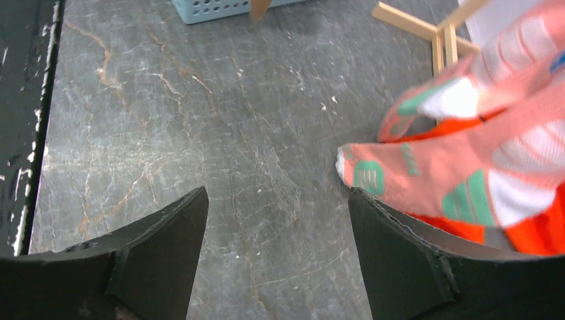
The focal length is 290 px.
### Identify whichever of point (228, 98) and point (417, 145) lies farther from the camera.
Point (228, 98).

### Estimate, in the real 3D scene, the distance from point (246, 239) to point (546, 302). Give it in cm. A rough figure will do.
Approximately 30 cm.

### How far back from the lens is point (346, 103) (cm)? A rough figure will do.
Approximately 43 cm.

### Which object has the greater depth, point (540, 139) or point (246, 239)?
Point (246, 239).

